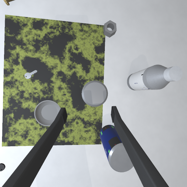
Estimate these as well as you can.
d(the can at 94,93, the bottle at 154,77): 14.5 cm.
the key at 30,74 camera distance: 29.0 cm.
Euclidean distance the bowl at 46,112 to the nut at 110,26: 35.8 cm.
